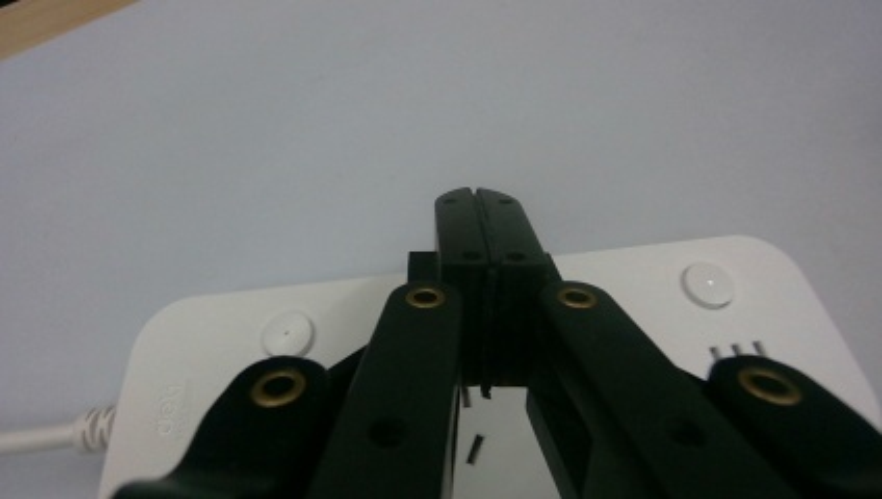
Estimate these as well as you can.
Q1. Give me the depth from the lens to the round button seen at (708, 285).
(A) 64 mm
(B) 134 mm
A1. (B) 134 mm

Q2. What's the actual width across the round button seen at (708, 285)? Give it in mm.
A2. 15 mm

